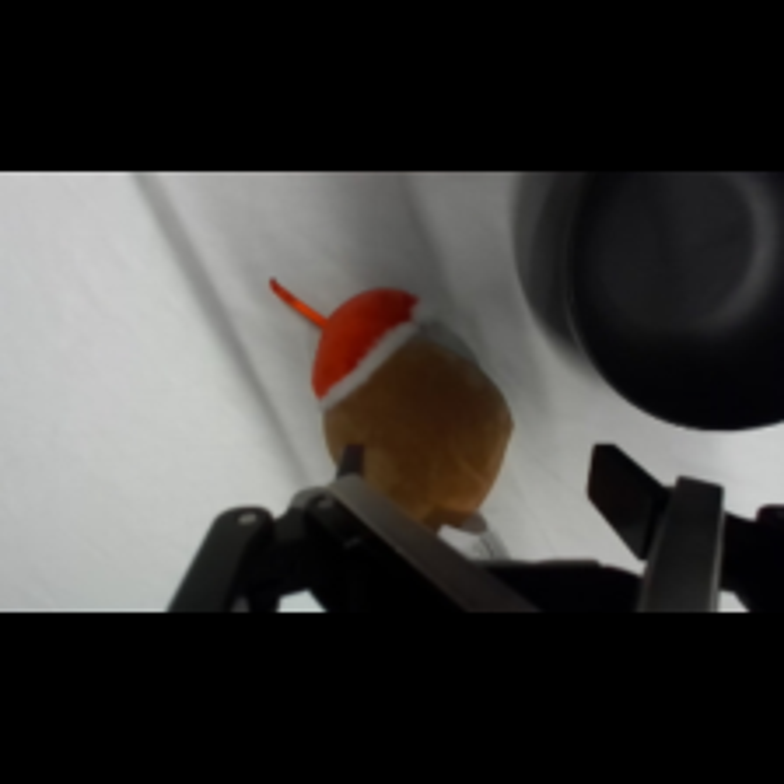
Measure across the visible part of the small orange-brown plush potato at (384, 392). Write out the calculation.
Real size ≈ 7.6 cm
Opposite edges: (330, 442), (439, 343)
Size in pixels = √((439 - 330)² + (442 - 343)²) = 147 px
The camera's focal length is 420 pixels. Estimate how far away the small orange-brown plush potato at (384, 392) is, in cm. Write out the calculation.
Depth = focal length × real size / size in pixels = 420 × 7.6 / 147 = 21.7 cm
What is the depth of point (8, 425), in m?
0.286
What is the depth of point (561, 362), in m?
0.269
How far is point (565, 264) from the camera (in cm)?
19.4
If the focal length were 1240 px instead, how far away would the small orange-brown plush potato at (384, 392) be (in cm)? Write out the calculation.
Depth = focal length × real size / size in pixels = 1240 × 7.6 / 147 = 64.1 cm
